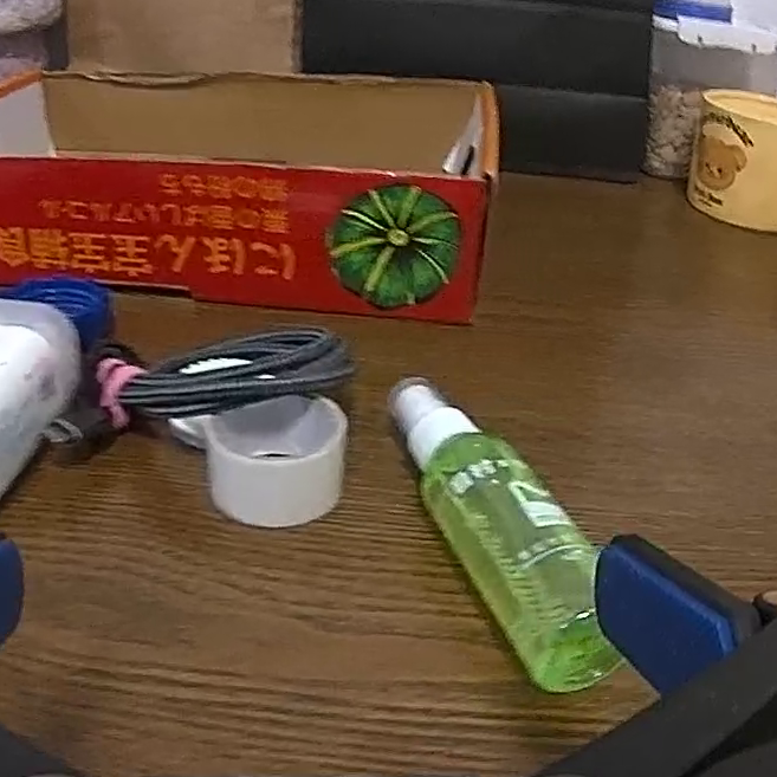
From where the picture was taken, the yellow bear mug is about 509 millimeters away.
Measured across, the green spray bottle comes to 32 millimeters.
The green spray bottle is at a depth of 227 millimeters.
